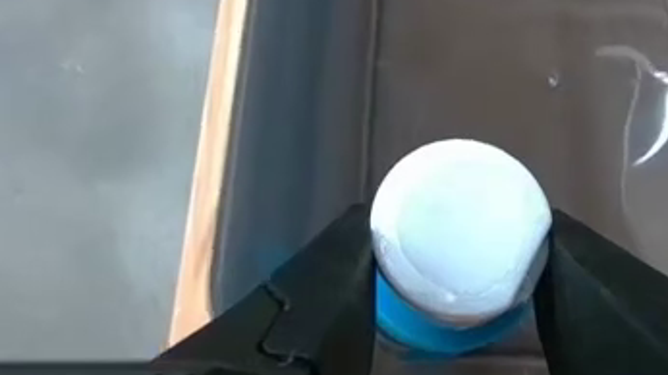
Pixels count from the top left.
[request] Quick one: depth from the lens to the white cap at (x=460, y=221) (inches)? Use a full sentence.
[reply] From the lens, the white cap at (x=460, y=221) is about 3.6 in away.
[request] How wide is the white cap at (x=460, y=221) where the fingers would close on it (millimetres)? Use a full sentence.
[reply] To fit around the white cap at (x=460, y=221), the fingers should spread 27 mm.
